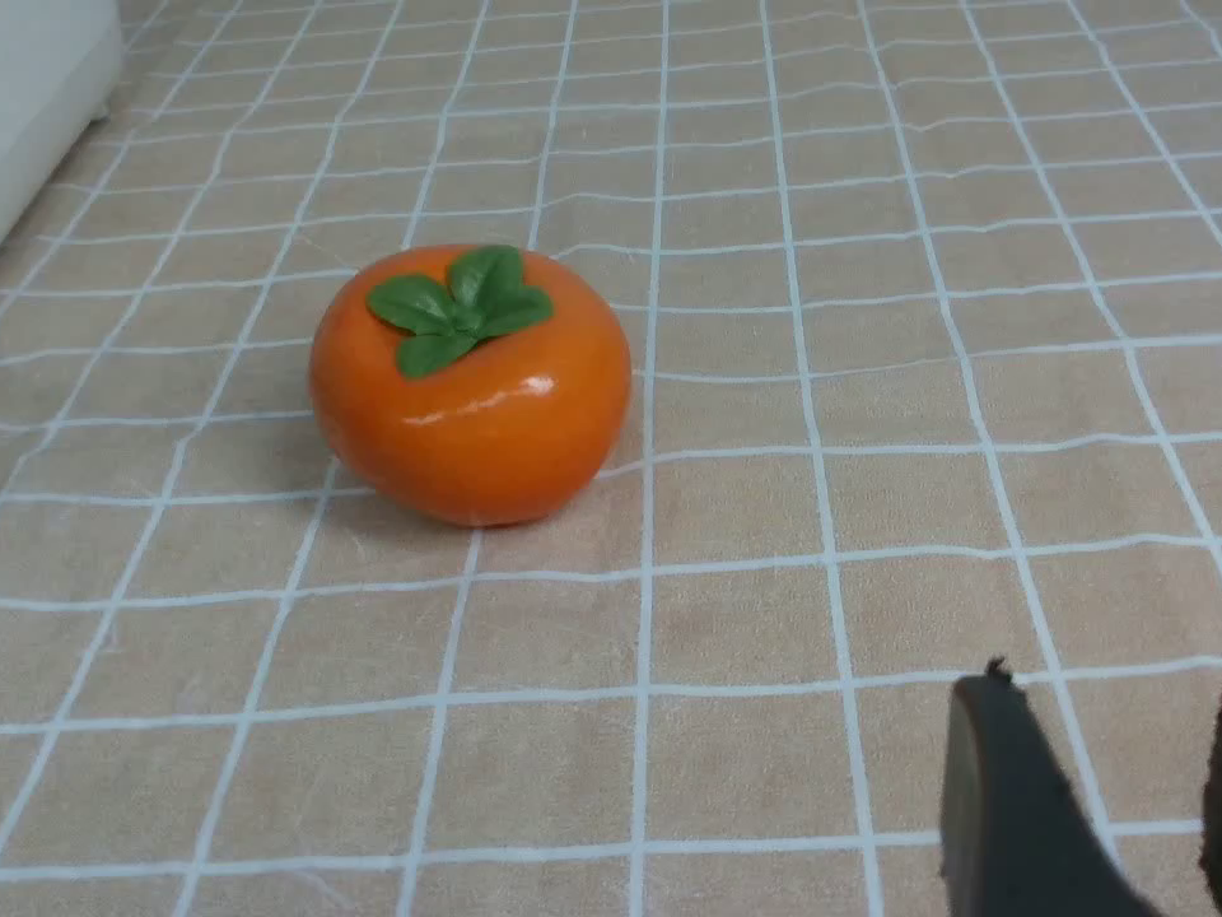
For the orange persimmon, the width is 8.4 centimeters.
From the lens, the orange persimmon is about 29.1 centimeters away.
